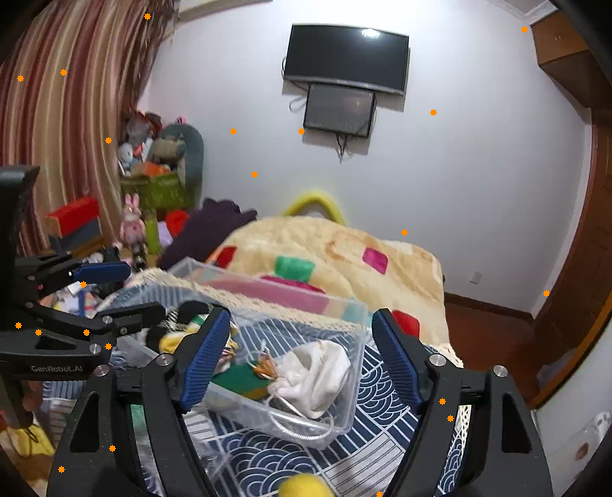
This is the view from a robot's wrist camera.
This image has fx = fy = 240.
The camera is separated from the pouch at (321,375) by 7.3 in.
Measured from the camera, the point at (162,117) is 59.3 in away.
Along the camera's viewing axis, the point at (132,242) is 35.1 in out.
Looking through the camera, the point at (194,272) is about 12.6 in away.
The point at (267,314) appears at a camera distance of 13.2 in.
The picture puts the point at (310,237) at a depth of 28.8 in.
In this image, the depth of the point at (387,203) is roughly 54.7 in.
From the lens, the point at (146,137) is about 55.1 in away.
